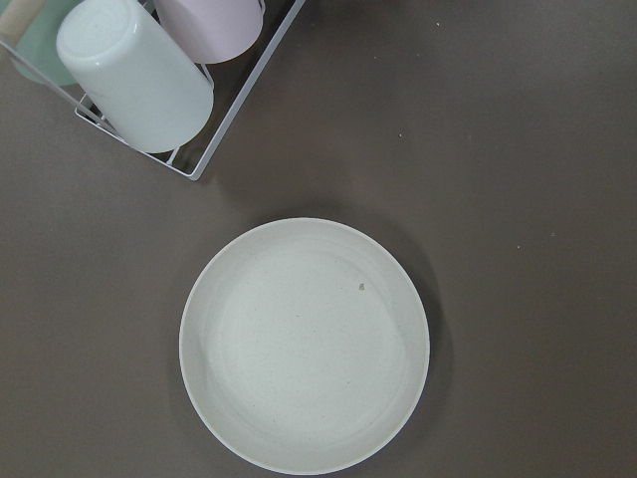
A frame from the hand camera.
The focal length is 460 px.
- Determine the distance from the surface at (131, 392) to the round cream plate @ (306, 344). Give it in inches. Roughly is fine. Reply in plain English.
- The surface at (131, 392) and the round cream plate @ (306, 344) sit about 6 inches from each other.
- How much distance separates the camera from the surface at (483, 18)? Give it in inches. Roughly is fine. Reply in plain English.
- In this image, the depth of the surface at (483, 18) is roughly 16 inches.
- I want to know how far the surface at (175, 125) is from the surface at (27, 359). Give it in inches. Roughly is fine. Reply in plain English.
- Taking depth into account, the surface at (175, 125) and the surface at (27, 359) are 10 inches apart.
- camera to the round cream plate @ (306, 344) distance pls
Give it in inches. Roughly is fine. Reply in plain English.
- Seen from the camera, the round cream plate @ (306, 344) lies at a depth of 15 inches.
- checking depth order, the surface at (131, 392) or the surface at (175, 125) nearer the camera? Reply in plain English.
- Out of the surface at (131, 392) and the surface at (175, 125), closest to the camera is the surface at (175, 125).
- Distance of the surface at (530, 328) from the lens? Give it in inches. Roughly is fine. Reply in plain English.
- The camera is separated from the surface at (530, 328) by 15 inches.
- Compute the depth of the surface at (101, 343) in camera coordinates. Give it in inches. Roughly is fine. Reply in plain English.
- Measured from the camera, the surface at (101, 343) is 16 inches away.
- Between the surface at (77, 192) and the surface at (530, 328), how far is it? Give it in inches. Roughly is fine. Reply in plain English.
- Straight-line distance, the surface at (530, 328) to the surface at (77, 192): 16 inches.
